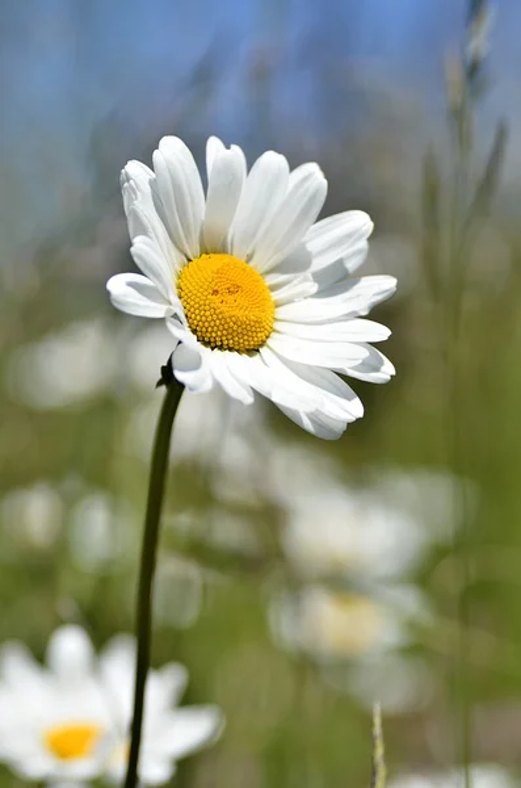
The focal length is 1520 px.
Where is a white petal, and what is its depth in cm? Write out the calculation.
Position in the image: (180, 193)
Edges: (169, 137), (192, 258)
Size in pixels = sqrt((192 - 169)^2 + (258 - 137)^2) = 123 px
True size ≈ 1.7 cm
Depth = focal length * true size / size in pixels = 1520 * 1.7 / 123 = 21.0 cm
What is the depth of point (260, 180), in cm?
21.9
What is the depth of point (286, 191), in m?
0.219
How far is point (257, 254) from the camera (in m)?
0.224
